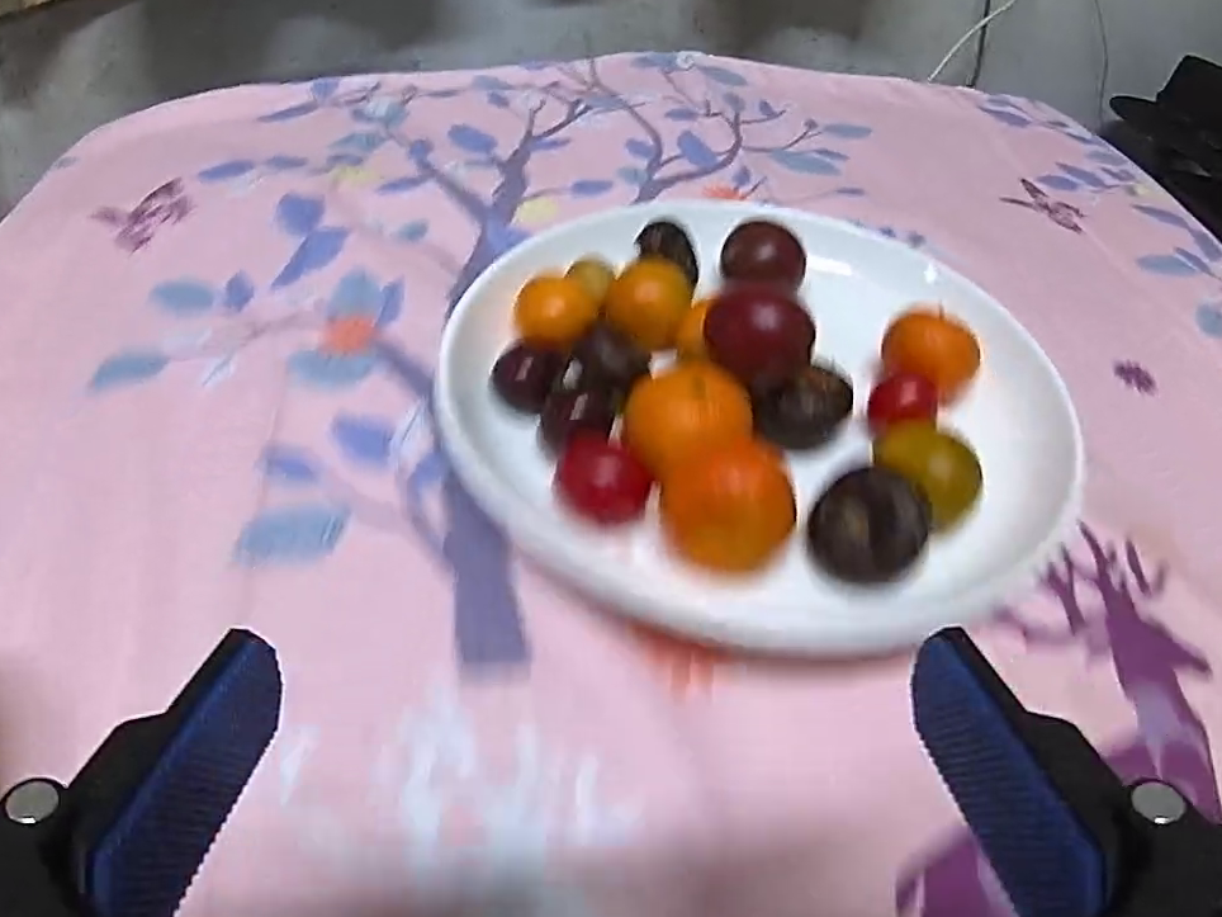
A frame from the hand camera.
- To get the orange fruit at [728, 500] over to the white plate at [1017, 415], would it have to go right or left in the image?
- right
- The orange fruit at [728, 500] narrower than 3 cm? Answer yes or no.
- no
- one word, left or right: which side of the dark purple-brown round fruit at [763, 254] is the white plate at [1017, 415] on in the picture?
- right
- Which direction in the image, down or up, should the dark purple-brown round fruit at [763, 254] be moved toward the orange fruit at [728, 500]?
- down
